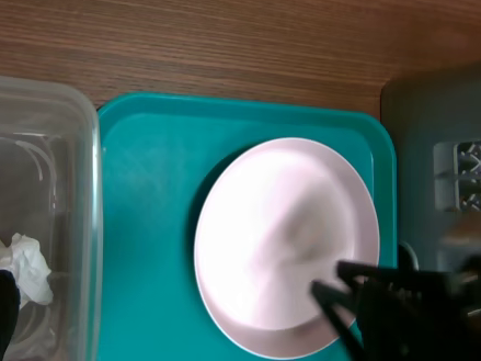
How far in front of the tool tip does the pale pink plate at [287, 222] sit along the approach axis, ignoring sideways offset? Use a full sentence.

Moving straight along its axis, the tool tip reaches the level of the pale pink plate at [287, 222] after 199 mm.

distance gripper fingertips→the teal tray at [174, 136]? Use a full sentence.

The straight-line distance between the gripper tips and the teal tray is 210 mm.

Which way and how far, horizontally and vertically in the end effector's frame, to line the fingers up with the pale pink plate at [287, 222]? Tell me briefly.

Shift 90 mm right and 118 mm down.

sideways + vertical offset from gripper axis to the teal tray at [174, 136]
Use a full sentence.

It's 12 mm left and 38 mm down in the gripper's frame.

